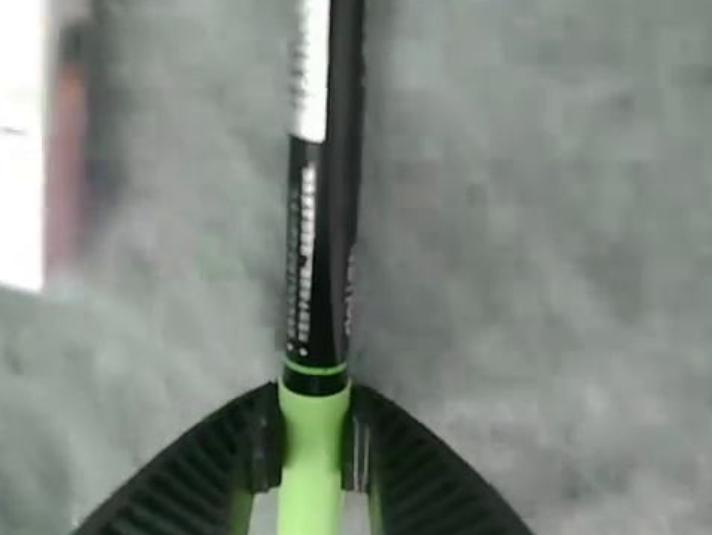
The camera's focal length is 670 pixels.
Question: Camera-to-surface at (27,383) range?
A) 31 centimetres
B) 13 centimetres
C) 20 centimetres
Answer: B

Question: How far back from the lens is the surface at (333,153)?
A) 10 centimetres
B) 5 centimetres
C) 19 centimetres
Answer: A

Question: Guess how far the surface at (544,226) is from the lens.
A) 24 centimetres
B) 11 centimetres
Answer: B

